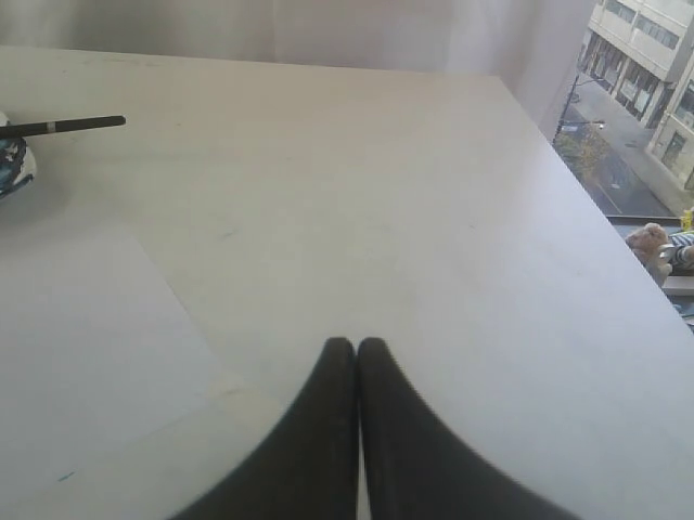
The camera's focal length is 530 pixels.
Along the approach vector, what's the offset from the TCP to the black brush handle at (x=56, y=127)? Tell me briefly.
Approx. 34.9 centimetres.
What's the left-right separation from the fingertips to the black brush handle at (x=56, y=127)? Tell me briefly.
It comes to 23.5 centimetres left.
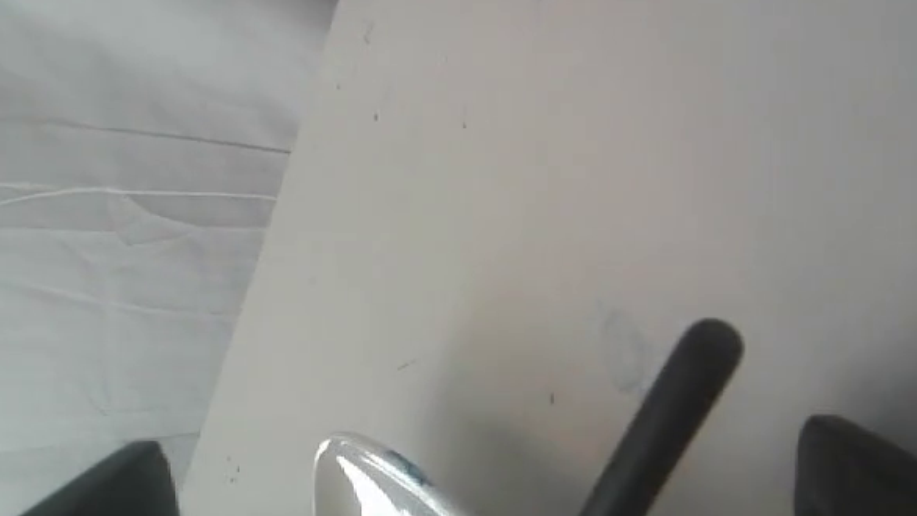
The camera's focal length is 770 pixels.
What's the left-right separation from the fingertips to the black brush handle at (x=700, y=366)? Tell me briefly.
It comes to 3.0 centimetres right.
